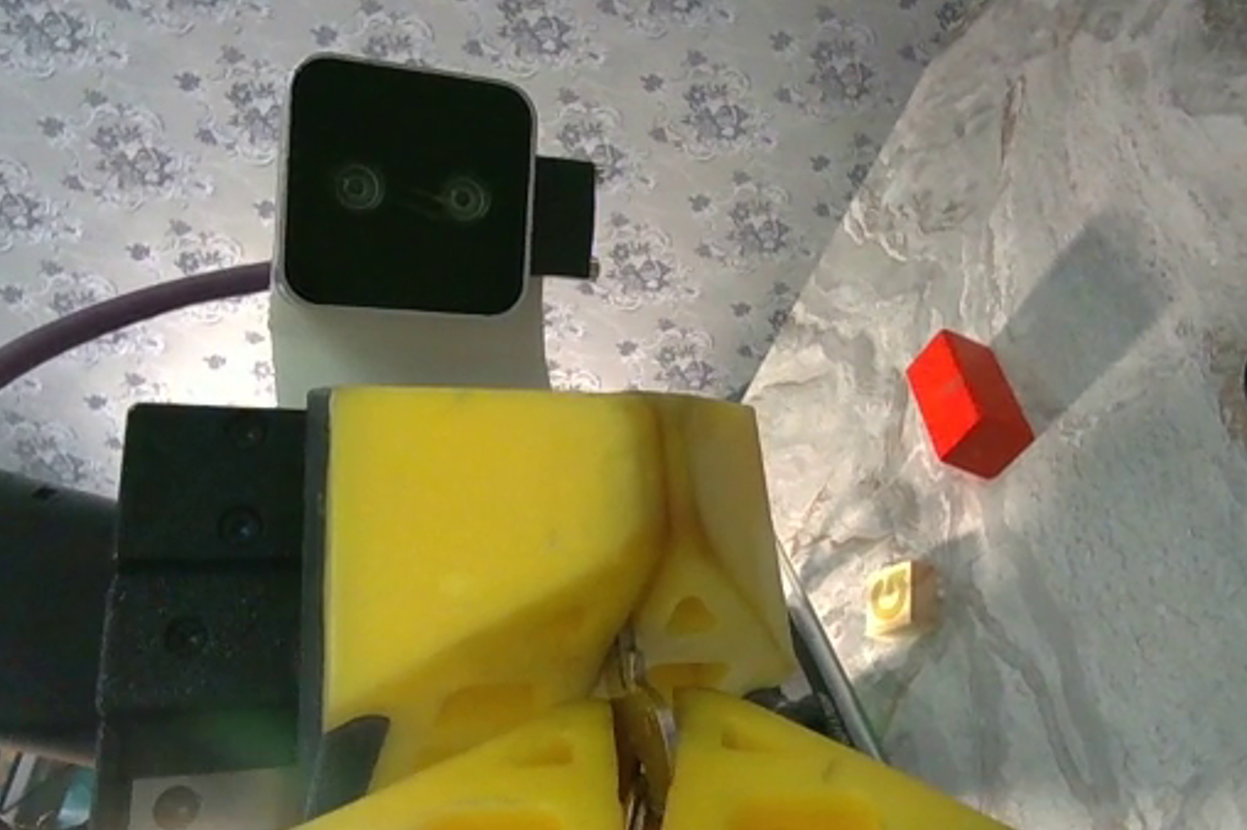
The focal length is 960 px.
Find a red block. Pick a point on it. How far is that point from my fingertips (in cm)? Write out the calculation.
Where the fingertips would meet: at (643, 746), depth: about 9.4 cm
Red block: at (975, 421), depth: about 39.4 cm
Forward = object depth - fingertip depth = 39.4 - 9.4 = 30.0 cm
Right of the fingertips: about 14.0 cm
Down from the fingertips: about -1.9 cm
Straight-line distance = sqrt(forward^2 + right^2 + down^2) = sqrt(30.0^2 + 14.0^2 + (-1.9)^2) = 33.2 cm
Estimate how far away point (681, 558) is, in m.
0.088
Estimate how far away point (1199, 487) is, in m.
0.319
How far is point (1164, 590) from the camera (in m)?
0.319
